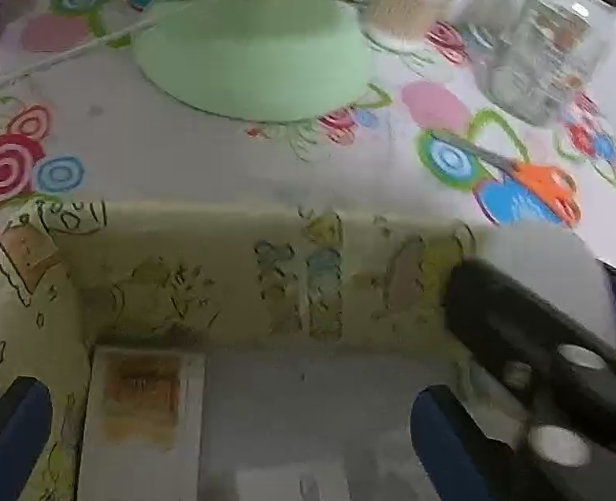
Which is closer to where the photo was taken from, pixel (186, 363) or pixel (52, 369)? pixel (52, 369)
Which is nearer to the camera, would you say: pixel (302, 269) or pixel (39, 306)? pixel (39, 306)
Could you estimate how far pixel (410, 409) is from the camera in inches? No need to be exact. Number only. 8
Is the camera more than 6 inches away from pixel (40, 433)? no
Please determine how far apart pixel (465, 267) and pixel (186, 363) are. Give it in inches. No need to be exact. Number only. 4
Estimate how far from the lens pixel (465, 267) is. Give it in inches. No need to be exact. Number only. 4
